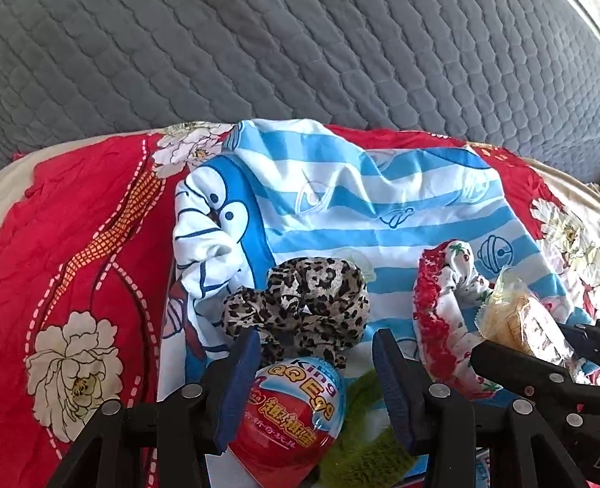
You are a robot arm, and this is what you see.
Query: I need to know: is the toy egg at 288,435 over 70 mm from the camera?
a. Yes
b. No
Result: a
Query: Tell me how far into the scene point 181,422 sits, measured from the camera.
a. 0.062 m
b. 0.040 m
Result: a
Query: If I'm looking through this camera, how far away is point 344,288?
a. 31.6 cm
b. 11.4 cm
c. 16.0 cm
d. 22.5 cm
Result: c
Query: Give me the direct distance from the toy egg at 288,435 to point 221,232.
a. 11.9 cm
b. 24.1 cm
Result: a
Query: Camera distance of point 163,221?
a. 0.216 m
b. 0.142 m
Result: a
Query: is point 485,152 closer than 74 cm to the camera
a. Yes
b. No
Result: a
